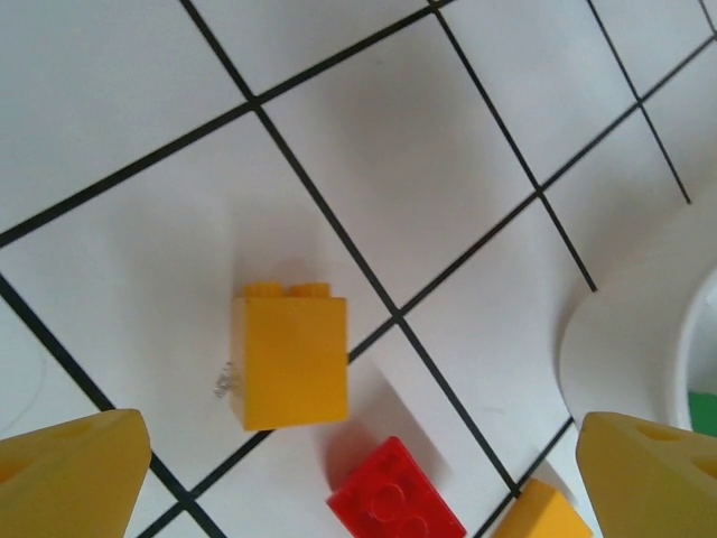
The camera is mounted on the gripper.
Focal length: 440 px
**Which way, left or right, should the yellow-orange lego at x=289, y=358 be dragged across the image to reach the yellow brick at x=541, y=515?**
Right

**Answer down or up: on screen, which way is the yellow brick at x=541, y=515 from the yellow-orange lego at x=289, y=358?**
Down

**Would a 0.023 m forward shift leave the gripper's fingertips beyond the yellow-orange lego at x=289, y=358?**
No

